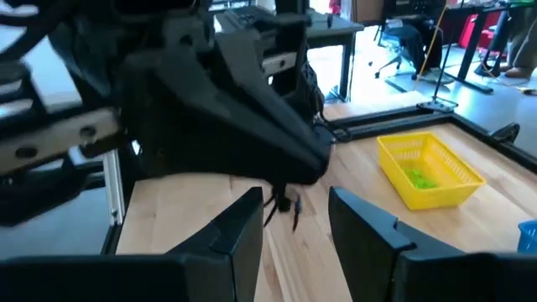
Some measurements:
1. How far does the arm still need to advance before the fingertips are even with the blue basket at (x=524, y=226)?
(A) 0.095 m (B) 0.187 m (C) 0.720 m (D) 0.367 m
(B)
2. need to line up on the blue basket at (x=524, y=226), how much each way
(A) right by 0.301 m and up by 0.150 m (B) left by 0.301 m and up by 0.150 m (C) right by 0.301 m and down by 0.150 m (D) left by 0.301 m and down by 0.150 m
(C)
